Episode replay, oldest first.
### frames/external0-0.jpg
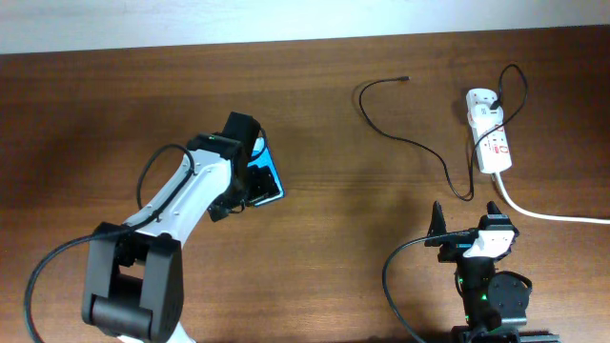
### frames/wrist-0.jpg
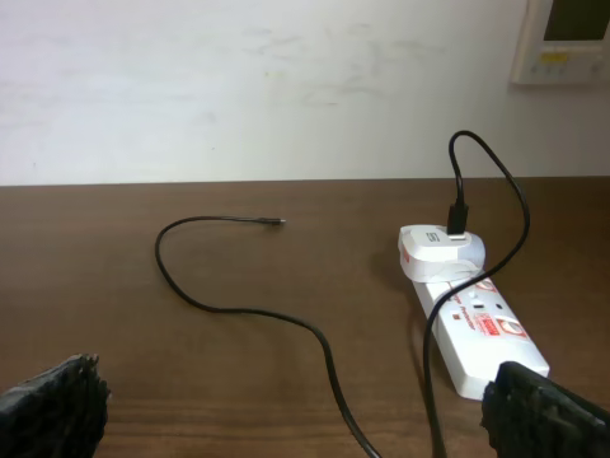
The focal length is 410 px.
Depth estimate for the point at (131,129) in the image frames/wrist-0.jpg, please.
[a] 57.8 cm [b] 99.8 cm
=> a
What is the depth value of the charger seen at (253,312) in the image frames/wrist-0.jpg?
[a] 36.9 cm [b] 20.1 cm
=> a
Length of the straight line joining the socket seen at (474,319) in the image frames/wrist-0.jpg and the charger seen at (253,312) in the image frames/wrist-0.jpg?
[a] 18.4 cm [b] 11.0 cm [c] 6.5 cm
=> a
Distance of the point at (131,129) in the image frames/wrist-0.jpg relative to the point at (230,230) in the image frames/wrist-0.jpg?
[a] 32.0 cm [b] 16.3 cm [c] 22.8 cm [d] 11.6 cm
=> c
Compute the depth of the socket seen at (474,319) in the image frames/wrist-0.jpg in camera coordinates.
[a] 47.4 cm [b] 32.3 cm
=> b
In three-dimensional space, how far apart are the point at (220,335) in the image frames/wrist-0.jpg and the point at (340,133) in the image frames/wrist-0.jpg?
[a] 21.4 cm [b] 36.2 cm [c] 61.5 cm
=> b
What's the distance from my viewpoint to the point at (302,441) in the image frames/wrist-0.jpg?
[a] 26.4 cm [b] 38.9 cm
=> a
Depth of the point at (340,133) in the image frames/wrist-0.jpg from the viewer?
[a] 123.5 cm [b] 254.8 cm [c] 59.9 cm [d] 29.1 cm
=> c
